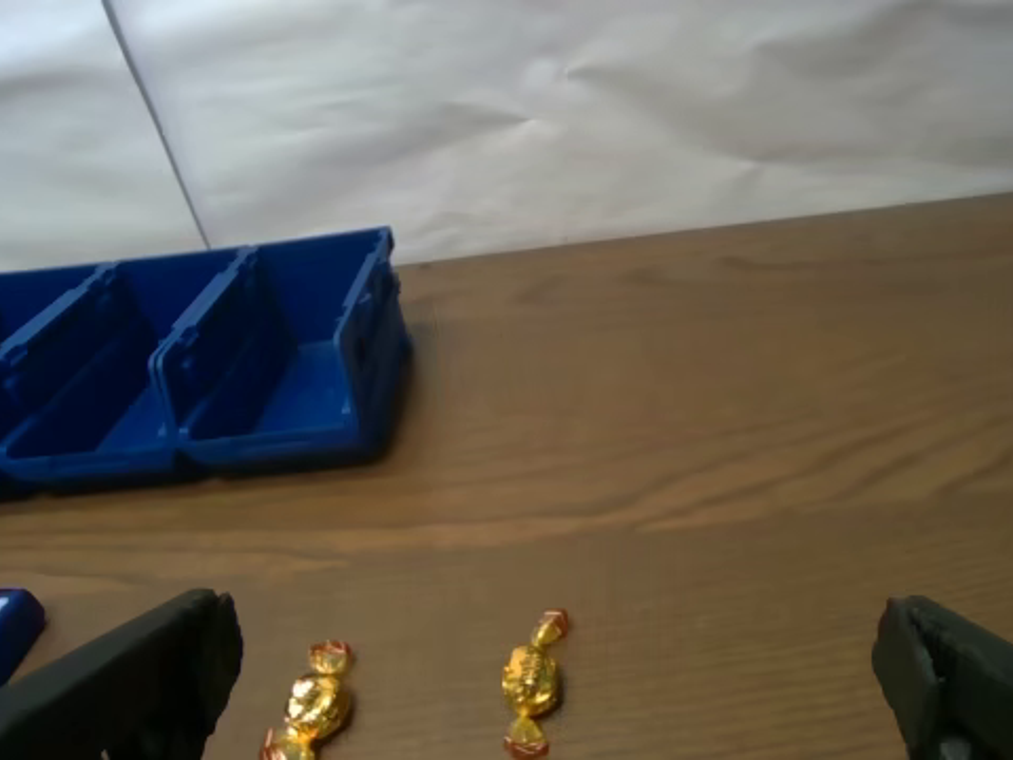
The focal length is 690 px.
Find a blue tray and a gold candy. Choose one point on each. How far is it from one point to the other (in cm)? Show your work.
Blue tray: pixel (106, 372), depth ~ 44.1 cm
Gold candy: pixel (321, 699), depth ~ 25.9 cm
Gap in the image plane ~ 23.9 cm
Depth gap = 44.1 - 25.9 = 18.2 cm
Total distance = sqrt(gap in the image plane**2 + depth gap**2) = sqrt(23.9**2 + 18.2**2) = 30.0 cm
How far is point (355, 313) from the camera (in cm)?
37.2
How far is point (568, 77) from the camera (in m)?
0.512
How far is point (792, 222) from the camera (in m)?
0.596
